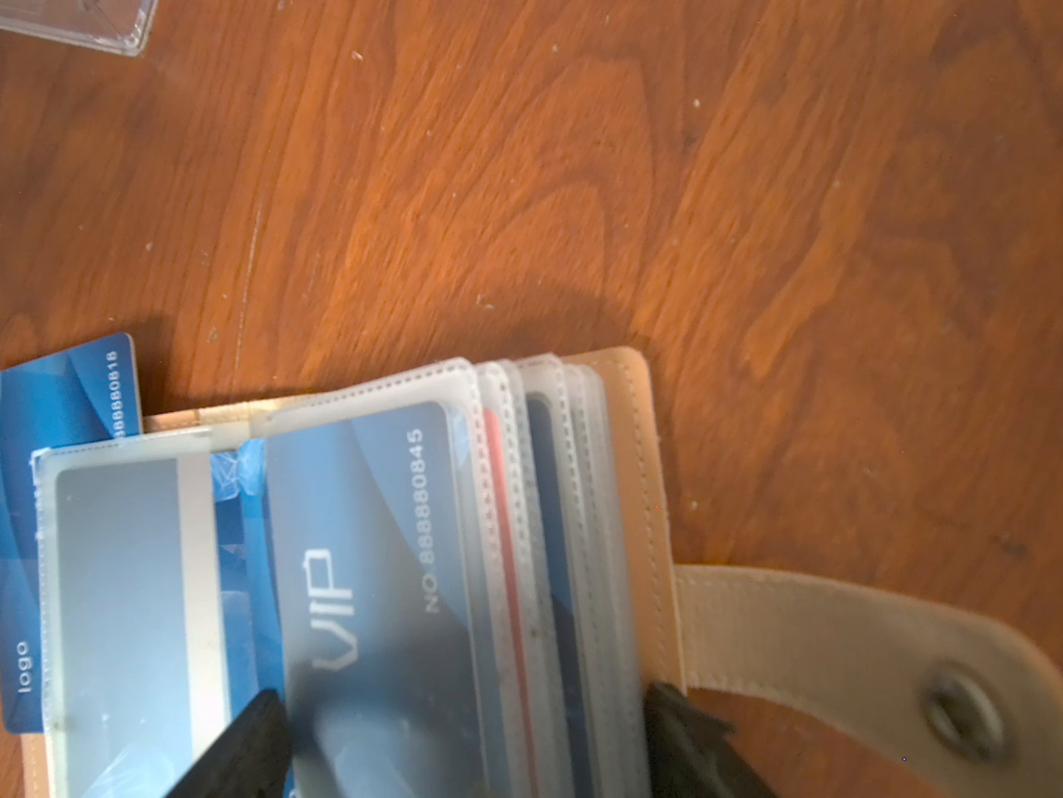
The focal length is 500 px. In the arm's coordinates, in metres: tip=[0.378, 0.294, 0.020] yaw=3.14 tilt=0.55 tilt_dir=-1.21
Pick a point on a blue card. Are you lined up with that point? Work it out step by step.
Blue card: at (58, 401)
Where the gripper would land: (472, 718)
Offset right in the picture ≈ -0.104 m
Offset up in the picture ≈ 0.059 m
Picture right, in the arm's axes = (cos(yaw), sin(yaw)) = (cos(3.14), sin(3.14)) = (-1.000, 0.002)
Picture up, in the arm's axes = (-sin(yaw), cos(yaw)) = (-0.002, -1.000)
Move = offset right × picture right + offset up × picture up = -0.104 × (-1.000, 0.002) + 0.059 × (-0.002, -1.000) = (0.104, -0.059) m
New position = tip + move = (0.378, 0.294) + (0.104, -0.059) = (0.482, 0.235) m
Length of the move = √(0.104² + (-0.059)²) = 0.120 m
Lined up (within 0.02 m)? 0.120 ≥ 0.02, so no
